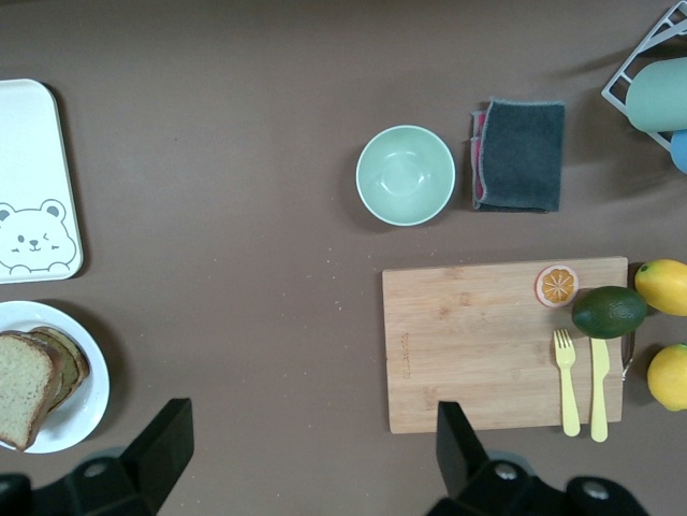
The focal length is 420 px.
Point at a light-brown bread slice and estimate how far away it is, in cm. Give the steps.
Pixel: (29, 364)
Endpoints: (31, 339), (31, 444)
Size in the image = 444 - 339 = 105 px
Actual size ≈ 14.7 cm
Distance = focal length · actual size / size in the image = 420 · 14.7 / 105 = 58.8 cm
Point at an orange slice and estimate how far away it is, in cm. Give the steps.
Pixel: (556, 285)
Endpoints: (536, 285), (578, 285)
Size in the image = 578 - 536 = 42 px
Actual size ≈ 5.6 cm
Distance = focal length · actual size / size in the image = 420 · 5.6 / 42 = 56.0 cm
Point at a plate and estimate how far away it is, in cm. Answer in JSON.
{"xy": [70, 424], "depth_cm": 59.8}
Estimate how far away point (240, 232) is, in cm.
57.4
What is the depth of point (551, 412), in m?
0.587
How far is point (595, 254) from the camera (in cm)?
56.5
